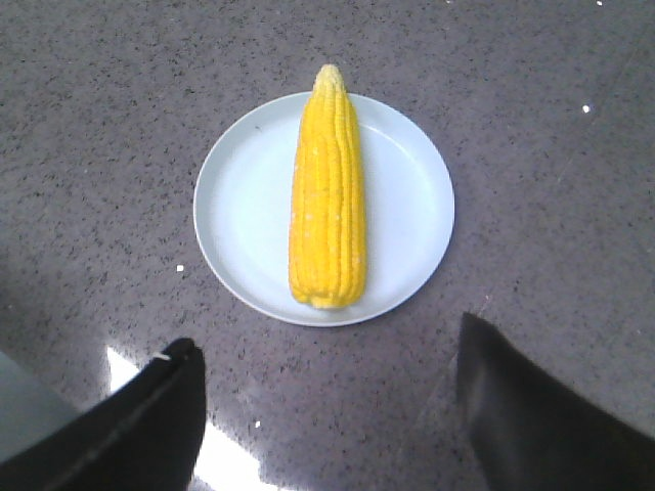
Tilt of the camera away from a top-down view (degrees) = 20 degrees
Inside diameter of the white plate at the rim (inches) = 7 inches
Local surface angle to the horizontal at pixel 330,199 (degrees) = 4 degrees
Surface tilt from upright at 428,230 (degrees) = 54 degrees
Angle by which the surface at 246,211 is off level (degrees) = 2 degrees
